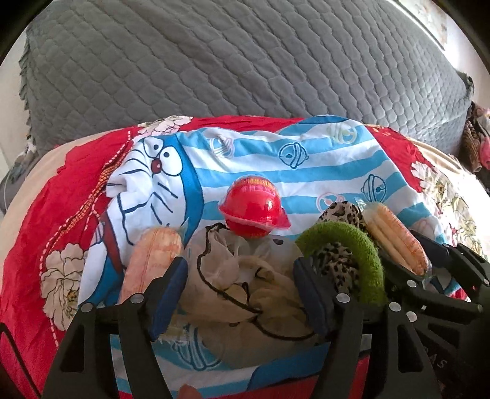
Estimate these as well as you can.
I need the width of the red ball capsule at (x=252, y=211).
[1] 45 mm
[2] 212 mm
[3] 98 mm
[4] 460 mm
1
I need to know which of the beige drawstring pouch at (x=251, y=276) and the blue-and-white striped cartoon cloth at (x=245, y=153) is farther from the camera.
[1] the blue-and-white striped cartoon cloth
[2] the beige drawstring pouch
1
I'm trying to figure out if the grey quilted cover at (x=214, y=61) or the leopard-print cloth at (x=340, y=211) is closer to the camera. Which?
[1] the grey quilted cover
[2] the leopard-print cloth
2
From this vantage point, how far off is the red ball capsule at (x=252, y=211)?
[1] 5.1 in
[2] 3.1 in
1
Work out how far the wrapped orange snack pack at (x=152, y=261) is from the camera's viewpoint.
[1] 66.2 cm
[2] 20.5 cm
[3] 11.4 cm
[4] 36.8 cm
3
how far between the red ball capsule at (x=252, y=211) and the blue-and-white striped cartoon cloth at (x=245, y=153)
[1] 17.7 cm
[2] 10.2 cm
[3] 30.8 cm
2
